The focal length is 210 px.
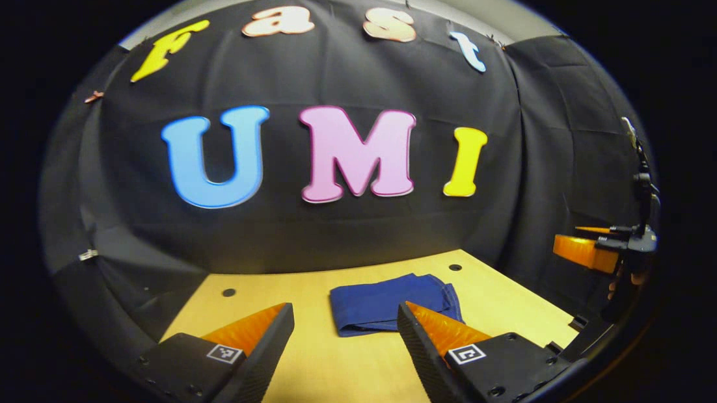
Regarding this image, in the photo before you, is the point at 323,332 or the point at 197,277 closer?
the point at 323,332

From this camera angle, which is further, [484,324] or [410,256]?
[410,256]

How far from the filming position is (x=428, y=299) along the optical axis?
1.819 feet

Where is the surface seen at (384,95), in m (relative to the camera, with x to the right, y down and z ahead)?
(0.081, -0.375, 0.574)

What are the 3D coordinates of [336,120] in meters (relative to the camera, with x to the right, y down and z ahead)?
(-0.062, -0.260, 0.553)

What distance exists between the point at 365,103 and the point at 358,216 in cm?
39.9

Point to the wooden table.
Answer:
(348, 383)

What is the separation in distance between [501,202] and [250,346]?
41.16 inches

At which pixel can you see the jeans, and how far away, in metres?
[390,303], 0.536 metres

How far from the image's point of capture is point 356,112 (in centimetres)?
56.4

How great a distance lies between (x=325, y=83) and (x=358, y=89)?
10.1cm

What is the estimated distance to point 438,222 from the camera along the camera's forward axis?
0.77m

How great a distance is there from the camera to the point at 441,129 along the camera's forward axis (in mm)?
652

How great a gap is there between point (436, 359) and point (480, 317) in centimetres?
57.7

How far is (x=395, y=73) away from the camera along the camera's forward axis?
1.862 feet

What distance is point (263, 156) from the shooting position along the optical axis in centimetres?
52.4

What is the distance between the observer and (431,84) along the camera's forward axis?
60.7cm

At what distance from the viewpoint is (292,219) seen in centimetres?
61.0

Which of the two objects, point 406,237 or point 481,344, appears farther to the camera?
point 406,237
